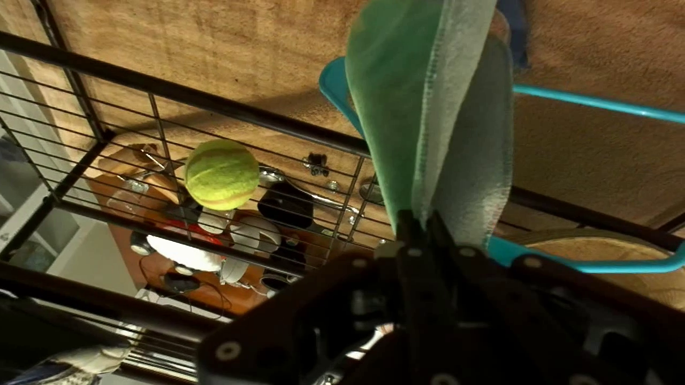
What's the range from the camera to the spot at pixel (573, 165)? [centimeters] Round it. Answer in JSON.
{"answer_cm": 47}
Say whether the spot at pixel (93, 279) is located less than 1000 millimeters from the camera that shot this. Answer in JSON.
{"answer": false}
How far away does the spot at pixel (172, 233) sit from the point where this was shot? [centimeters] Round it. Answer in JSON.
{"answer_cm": 56}
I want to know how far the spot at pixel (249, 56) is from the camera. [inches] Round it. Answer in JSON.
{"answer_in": 18}
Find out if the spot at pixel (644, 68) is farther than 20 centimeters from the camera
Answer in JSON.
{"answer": true}
